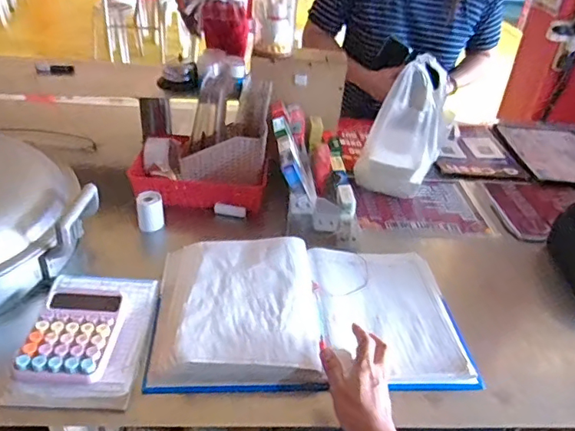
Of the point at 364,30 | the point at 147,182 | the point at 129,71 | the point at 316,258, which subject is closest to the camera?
the point at 316,258

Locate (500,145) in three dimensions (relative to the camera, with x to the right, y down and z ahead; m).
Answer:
(0.556, -0.184, 1.331)

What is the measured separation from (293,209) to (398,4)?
2.544 feet

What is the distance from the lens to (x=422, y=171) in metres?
1.035

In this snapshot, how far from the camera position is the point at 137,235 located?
3.042ft

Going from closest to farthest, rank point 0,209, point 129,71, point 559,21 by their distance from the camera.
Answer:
1. point 0,209
2. point 129,71
3. point 559,21

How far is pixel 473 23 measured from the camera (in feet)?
4.550

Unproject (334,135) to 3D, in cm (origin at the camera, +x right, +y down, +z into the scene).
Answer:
(10.0, -17.0, 108.1)

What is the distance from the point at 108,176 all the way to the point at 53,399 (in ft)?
1.423

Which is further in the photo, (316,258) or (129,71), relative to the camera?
(129,71)

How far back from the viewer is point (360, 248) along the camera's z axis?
0.911 m

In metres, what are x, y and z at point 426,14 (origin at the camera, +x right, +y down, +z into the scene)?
(0.366, -0.529, 1.343)

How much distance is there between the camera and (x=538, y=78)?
1.999m

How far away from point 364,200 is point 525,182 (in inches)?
15.87

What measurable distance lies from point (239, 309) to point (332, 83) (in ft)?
1.830

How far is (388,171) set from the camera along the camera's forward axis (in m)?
1.054

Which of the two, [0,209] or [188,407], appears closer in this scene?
[188,407]

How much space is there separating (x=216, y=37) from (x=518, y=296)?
788 mm

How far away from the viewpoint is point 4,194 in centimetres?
77.1

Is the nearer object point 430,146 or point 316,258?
point 316,258

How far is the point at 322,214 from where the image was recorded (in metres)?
0.884

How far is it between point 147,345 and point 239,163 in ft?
1.391

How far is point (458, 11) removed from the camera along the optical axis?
134.8cm
